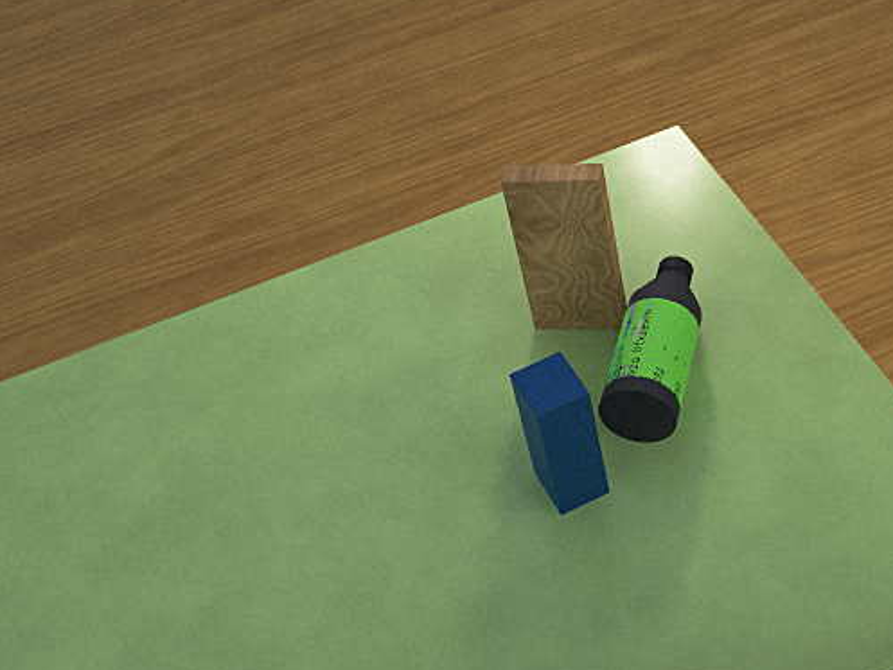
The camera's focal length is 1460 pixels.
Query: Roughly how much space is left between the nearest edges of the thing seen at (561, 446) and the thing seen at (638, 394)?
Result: about 2.1 centimetres
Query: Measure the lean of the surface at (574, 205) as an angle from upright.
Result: about 0 degrees
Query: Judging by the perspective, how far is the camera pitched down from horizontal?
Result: about 44 degrees
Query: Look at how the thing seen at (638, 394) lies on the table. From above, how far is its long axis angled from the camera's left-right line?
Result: about 73 degrees
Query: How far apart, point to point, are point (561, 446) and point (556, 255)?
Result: about 19.5 centimetres
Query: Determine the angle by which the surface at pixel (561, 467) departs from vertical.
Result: about 0 degrees
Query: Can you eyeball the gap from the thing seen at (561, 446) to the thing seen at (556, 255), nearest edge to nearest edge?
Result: about 13.5 centimetres
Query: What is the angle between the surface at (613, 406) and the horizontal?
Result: about 89 degrees
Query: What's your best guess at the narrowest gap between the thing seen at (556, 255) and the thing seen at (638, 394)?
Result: about 0.9 centimetres
